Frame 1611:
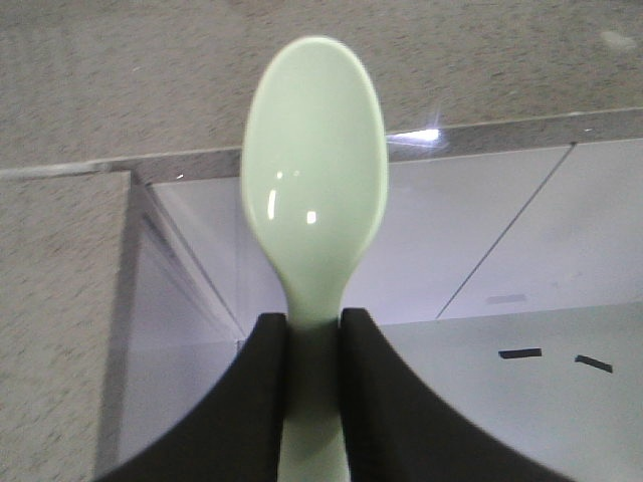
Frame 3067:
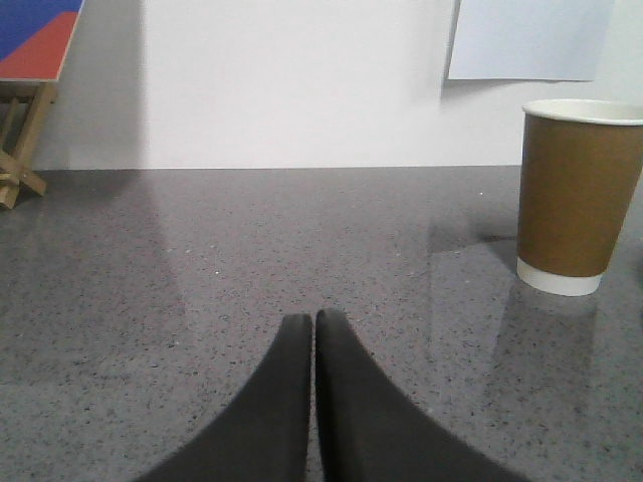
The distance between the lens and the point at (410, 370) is 27.1cm.
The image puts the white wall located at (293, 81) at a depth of 63.9cm.
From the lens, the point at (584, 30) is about 62.0cm away.
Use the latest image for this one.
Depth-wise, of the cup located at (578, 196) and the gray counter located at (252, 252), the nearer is the cup.
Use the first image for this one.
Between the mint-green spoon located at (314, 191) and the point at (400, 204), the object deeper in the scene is the point at (400, 204).
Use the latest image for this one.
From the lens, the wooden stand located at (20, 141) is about 52.8cm away.
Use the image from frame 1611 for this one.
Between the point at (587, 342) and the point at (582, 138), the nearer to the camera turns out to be the point at (582, 138).
